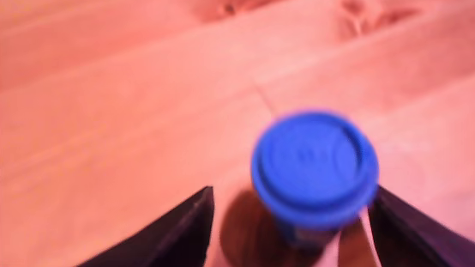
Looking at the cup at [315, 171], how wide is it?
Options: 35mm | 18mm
35mm

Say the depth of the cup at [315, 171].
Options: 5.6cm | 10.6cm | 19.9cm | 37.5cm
10.6cm

